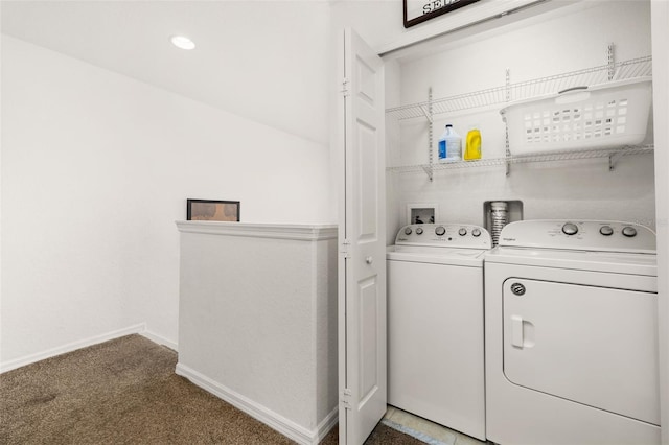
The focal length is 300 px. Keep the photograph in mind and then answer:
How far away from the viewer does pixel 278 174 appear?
4.65 metres

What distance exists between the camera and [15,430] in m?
1.58

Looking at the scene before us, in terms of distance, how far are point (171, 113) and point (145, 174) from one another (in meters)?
0.74

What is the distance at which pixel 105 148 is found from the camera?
268 centimetres

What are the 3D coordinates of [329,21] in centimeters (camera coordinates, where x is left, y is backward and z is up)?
(3, -206, 140)

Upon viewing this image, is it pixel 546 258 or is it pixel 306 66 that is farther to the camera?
pixel 306 66

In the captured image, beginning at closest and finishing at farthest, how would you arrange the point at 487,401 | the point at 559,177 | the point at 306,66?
the point at 487,401, the point at 559,177, the point at 306,66

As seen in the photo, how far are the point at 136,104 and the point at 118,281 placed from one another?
170cm

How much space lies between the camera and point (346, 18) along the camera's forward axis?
190cm

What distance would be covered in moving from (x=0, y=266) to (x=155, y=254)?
41.5 inches

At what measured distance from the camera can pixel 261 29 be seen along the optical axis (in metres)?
2.16

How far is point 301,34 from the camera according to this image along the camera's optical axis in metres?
2.21

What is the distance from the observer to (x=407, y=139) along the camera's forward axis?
7.37 ft

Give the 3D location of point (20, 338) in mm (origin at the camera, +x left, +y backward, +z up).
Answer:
(2384, -2254, -885)

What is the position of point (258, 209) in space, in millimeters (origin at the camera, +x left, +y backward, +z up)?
(1093, -4285, 189)

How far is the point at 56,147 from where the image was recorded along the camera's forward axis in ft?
7.89

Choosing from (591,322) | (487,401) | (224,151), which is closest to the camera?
(591,322)

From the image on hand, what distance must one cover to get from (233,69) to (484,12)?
2.17 meters

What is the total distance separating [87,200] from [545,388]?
3.45m

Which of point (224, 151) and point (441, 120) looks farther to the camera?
point (224, 151)

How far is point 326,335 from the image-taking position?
5.08 ft

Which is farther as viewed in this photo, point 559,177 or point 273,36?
point 273,36

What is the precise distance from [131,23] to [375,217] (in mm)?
2198
